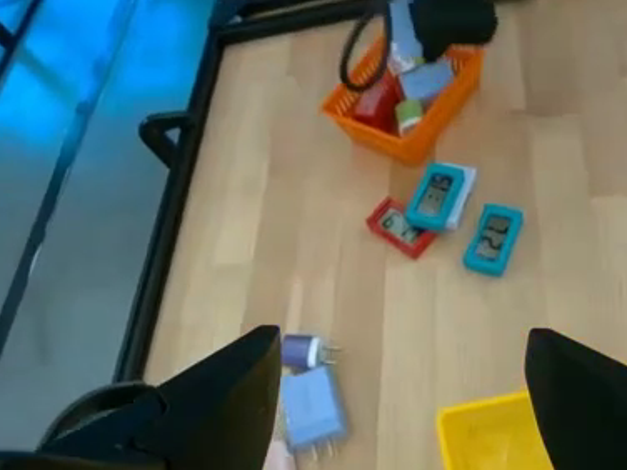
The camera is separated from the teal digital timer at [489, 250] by 19 inches.
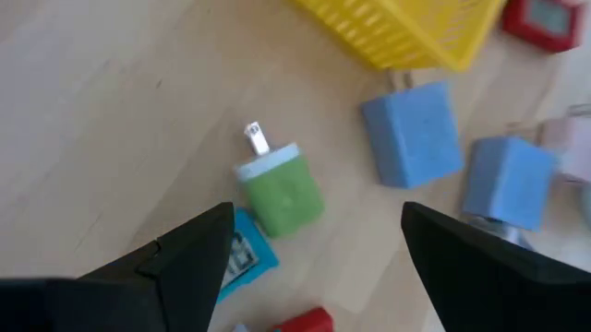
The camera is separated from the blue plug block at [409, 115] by 7 inches.
